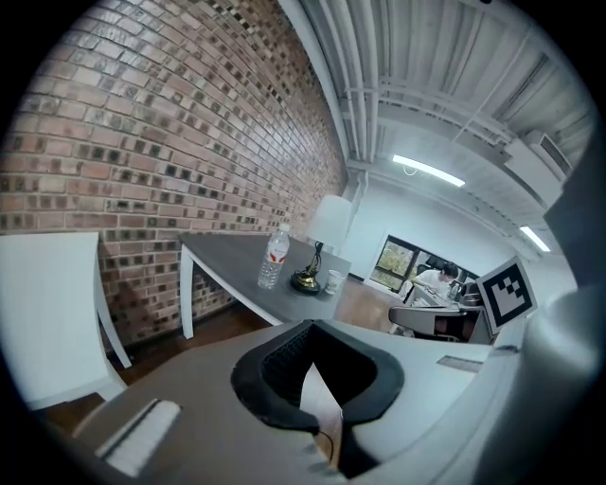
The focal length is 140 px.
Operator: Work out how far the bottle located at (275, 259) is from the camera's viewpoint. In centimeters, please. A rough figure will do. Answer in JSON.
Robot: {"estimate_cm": 44}
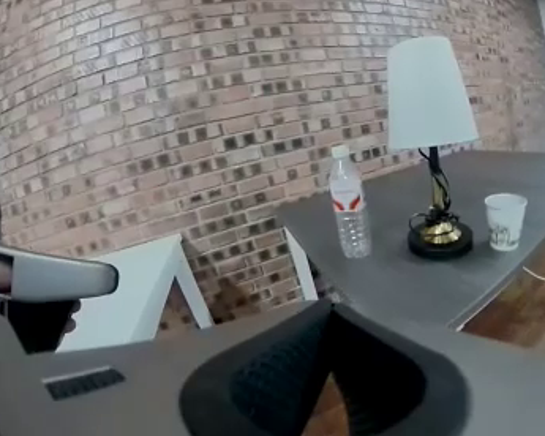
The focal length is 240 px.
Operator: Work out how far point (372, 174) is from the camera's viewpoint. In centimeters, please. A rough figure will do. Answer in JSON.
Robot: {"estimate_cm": 104}
